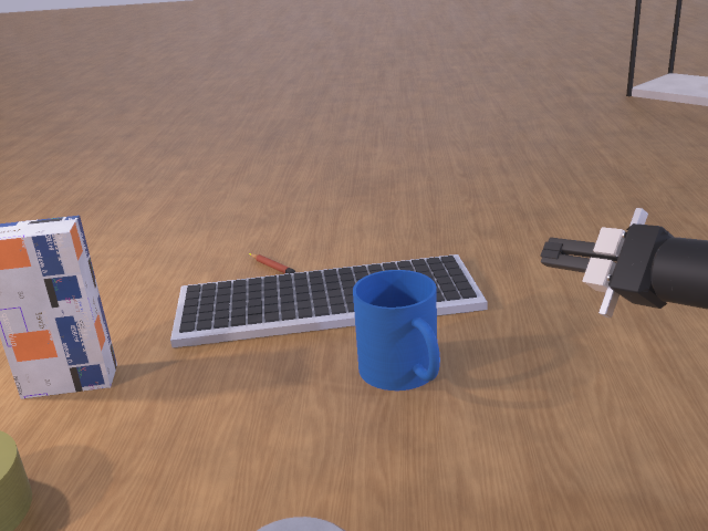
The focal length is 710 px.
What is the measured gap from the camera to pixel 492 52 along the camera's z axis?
229.1cm

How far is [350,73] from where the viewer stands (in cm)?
213.5

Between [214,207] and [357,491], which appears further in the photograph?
[214,207]

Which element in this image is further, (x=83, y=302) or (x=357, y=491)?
(x=83, y=302)

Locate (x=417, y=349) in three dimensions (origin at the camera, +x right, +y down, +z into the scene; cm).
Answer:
(6.0, 7.9, 67.9)

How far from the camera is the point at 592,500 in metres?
0.552

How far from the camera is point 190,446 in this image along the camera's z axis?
25.24 inches

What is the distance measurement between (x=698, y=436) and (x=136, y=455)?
48.8 centimetres

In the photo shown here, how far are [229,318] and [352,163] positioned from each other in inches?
23.90

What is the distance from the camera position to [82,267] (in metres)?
0.682

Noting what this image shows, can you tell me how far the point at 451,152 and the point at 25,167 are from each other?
86.8cm

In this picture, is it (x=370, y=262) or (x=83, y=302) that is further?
(x=370, y=262)

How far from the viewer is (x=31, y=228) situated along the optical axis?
0.669 metres

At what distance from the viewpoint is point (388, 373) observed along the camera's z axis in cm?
68.8

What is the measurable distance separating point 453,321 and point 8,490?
1.540ft

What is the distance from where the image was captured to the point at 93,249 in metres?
1.060

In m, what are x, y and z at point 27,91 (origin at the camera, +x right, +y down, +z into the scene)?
(-1.016, -0.542, 2.221)

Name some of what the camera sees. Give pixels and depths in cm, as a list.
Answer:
- pen (272, 263): 95.4 cm
- mug (396, 329): 66.5 cm
- box (52, 310): 68.7 cm
- keyboard (304, 301): 83.6 cm
